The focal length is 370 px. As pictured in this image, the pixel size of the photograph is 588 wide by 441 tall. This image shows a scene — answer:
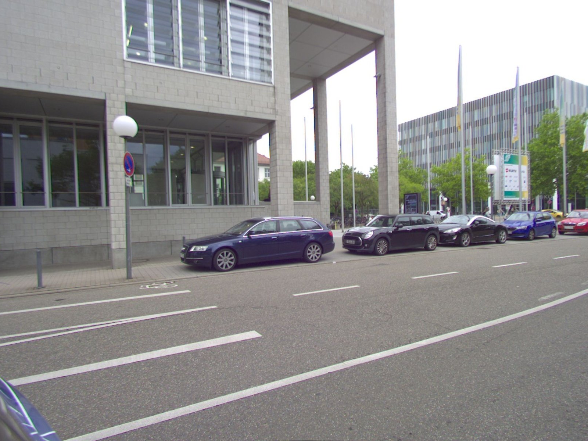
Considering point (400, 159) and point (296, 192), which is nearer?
point (296, 192)

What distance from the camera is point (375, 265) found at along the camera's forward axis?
1053 cm

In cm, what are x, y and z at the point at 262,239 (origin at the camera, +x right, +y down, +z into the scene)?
(-89, 51, 1053)

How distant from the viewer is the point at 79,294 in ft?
24.9

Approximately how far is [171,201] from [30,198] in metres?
4.52

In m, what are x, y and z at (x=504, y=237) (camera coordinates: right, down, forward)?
(9.64, 0.76, 16.41)

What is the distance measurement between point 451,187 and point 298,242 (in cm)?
4452

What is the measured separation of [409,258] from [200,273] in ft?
21.5

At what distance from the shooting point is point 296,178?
13.6 meters

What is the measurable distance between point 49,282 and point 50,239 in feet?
13.1

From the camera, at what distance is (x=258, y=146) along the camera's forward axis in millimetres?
16372

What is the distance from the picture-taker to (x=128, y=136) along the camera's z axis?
9.17m

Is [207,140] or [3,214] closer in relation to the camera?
[3,214]

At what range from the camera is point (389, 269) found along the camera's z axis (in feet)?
31.2

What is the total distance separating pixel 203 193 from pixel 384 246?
8.11 m

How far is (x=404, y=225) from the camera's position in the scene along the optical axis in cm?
1314

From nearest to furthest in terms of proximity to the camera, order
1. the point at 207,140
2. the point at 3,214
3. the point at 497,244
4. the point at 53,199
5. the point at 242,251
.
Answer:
1. the point at 242,251
2. the point at 3,214
3. the point at 53,199
4. the point at 497,244
5. the point at 207,140

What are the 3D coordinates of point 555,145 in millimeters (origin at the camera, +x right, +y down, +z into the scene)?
(29028, -8097, 39576)

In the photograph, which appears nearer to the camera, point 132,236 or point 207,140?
point 132,236

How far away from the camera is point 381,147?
1626 centimetres

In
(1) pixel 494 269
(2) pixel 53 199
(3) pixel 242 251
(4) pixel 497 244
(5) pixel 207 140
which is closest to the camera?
(1) pixel 494 269

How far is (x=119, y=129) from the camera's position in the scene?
9102mm

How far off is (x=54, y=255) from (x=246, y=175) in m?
7.46
